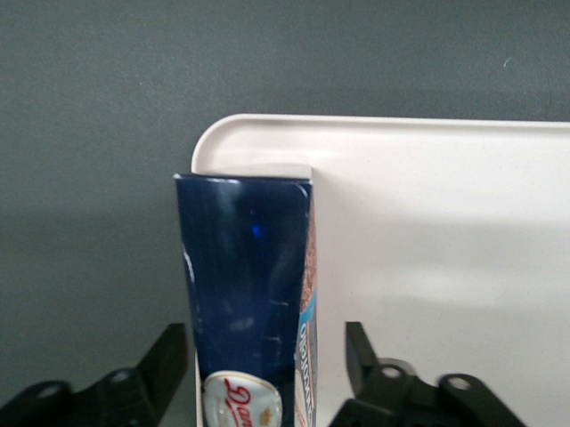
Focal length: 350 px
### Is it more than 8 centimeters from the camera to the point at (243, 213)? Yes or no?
yes

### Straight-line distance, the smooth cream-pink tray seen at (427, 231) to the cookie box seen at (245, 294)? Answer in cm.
My estimate is 11.1 centimeters.

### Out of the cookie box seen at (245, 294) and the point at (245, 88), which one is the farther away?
The point at (245, 88), by depth.

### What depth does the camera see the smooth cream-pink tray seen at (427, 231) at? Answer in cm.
The smooth cream-pink tray seen at (427, 231) sits about 18.2 centimeters away.

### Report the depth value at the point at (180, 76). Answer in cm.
The point at (180, 76) sits about 18.4 centimeters away.

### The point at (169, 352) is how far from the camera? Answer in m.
I'd estimate 0.132 meters.

